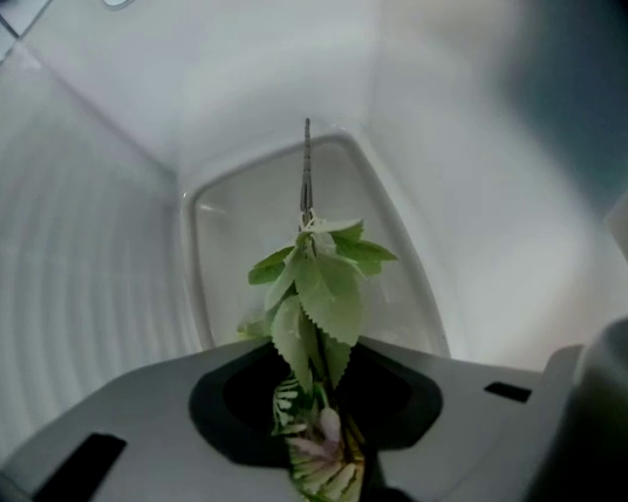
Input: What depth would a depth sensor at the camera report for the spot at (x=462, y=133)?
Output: 7.1 in
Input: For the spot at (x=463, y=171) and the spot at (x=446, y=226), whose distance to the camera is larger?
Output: The spot at (x=446, y=226)
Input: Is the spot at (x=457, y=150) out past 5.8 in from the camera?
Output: Yes
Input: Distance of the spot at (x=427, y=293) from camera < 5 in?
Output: No
